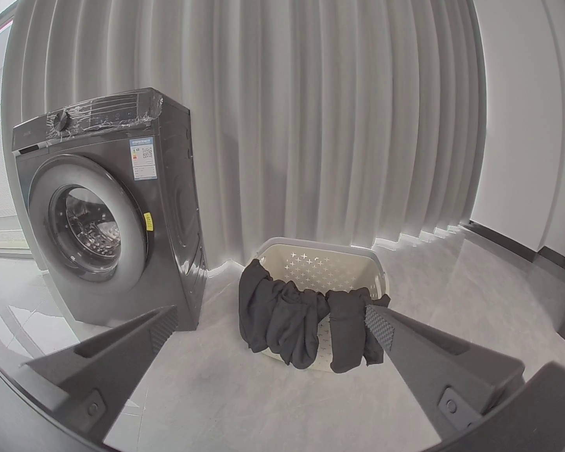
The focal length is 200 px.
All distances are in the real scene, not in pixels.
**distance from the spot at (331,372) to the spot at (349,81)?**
1.261m

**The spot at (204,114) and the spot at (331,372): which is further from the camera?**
the spot at (204,114)

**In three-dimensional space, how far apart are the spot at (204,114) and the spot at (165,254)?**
0.633m

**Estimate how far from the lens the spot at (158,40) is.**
0.597m

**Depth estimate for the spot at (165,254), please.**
0.556m

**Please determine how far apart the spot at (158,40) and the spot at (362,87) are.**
1.026m

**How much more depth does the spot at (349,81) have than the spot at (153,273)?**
0.297m

